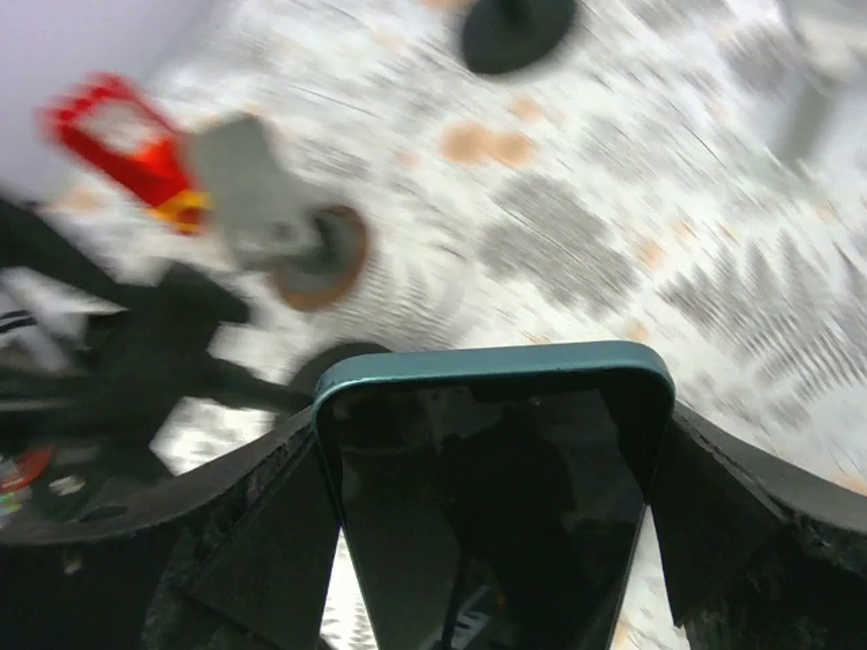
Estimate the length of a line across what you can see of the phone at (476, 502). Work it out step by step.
Real size ≈ 6.7 cm
Edge pixels: (340, 510), (647, 493)
Size in the image = √((647 - 340)² + (510 - 493)²) = 307 px
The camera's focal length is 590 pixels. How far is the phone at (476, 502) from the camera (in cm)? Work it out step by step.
Depth = focal length × real size / size in the image = 590 × 6.7 / 307 = 12.9 cm
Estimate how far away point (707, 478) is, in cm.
10.0
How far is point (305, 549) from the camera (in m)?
0.110
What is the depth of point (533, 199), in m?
0.433
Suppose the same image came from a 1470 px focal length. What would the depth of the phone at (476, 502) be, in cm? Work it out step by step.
Depth = focal length × real size / size in the image = 1470 × 6.7 / 307 = 32.1 cm
